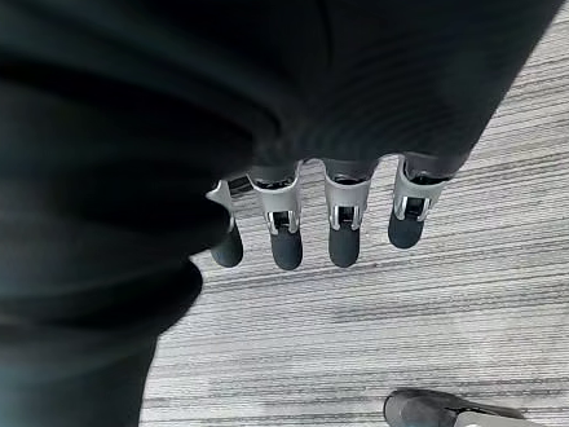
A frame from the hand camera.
Distance from camera to the spot at pixel column 426, row 58: does it exceed 100 mm? Return a boolean.
=> False
Of the spot at pixel column 177, row 58 and the spot at pixel column 257, row 286, which sits deeper in the scene? Tell me briefly.
=> The spot at pixel column 257, row 286, I'd say.
Quick one: the spot at pixel column 260, row 132 nearer the lens than the spot at pixel column 308, row 307? Return a boolean.
=> True
I want to know how far the spot at pixel column 375, row 373 is from the spot at pixel column 177, row 58. In millimeters, please. Tell me briefly.
=> Close to 597 mm.
depth from camera for the spot at pixel column 498, row 146
In millimeters, please. Tell me briefly.
=> 615 mm or so.
Measure the straight-line distance from the spot at pixel column 308, row 307 to the spot at pixel column 257, row 286. In millimeters, please. Tell me briefly.
=> Around 95 mm, point to point.
Say the depth of the spot at pixel column 375, row 373. In millimeters, please. Tell me briefly.
=> Looks like 573 mm.
